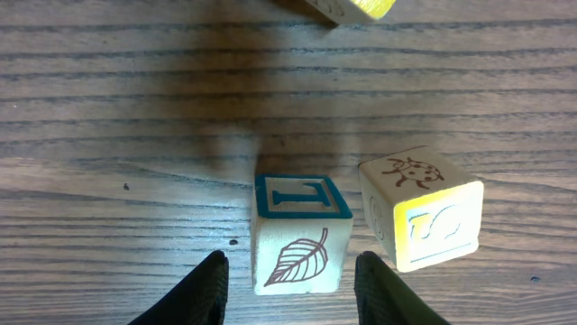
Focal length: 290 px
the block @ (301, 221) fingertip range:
21 millimeters.
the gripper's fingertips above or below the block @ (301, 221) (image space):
Below.
